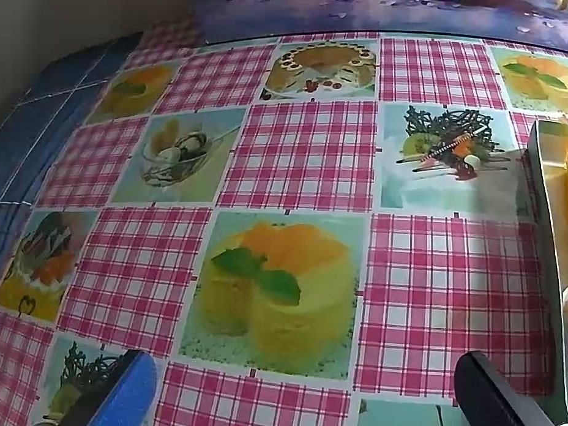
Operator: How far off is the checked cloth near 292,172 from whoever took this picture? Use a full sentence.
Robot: In camera coordinates, the checked cloth near 292,172 has a depth of 11.7 inches.
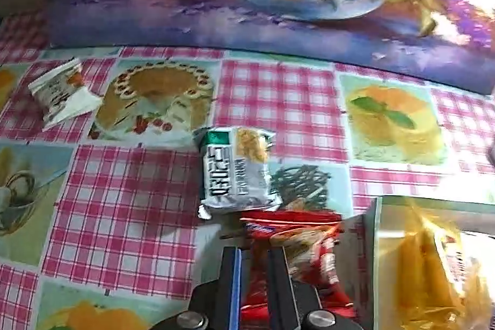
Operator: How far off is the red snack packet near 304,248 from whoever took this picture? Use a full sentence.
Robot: In camera coordinates, the red snack packet near 304,248 has a depth of 7.8 inches.
